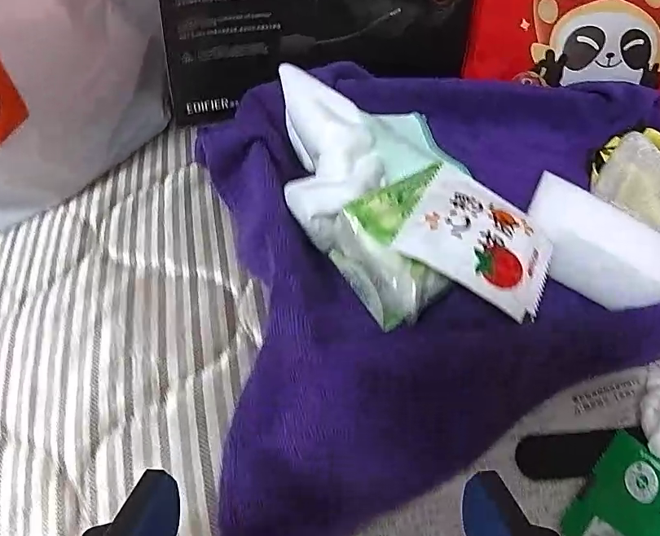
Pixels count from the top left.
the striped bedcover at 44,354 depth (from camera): 20.9cm
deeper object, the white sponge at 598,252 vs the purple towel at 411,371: the white sponge
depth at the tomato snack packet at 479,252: 19.5cm
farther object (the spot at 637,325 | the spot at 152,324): the spot at 152,324
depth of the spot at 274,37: 30.6cm
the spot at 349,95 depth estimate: 31.1cm
